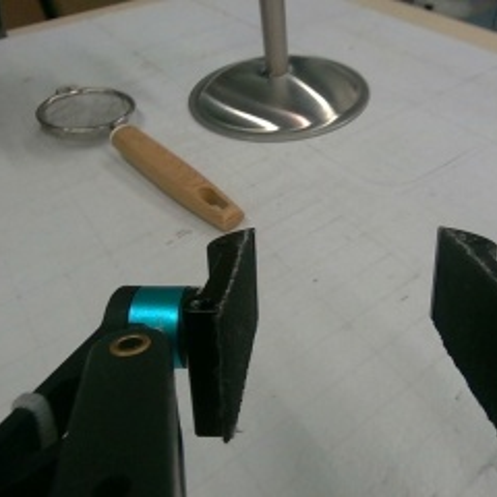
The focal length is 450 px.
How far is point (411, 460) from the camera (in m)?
0.167
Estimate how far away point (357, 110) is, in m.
0.348
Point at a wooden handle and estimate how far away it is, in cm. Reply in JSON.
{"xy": [179, 181], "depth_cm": 26.9}
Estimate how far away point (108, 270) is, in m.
0.241
